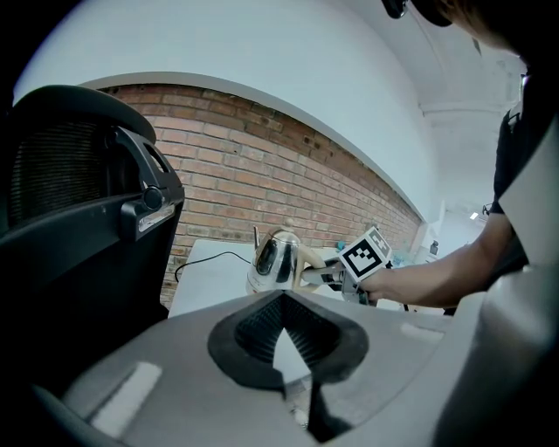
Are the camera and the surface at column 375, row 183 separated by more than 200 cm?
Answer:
no
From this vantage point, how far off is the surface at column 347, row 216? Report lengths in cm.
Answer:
I'd estimate 96.2 cm.
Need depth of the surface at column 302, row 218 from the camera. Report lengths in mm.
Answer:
Roughly 798 mm.
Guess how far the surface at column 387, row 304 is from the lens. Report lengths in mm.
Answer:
Around 411 mm.
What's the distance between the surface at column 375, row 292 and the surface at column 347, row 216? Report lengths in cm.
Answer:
Looks like 83.0 cm.
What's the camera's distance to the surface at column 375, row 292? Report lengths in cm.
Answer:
21.7 cm from the camera.
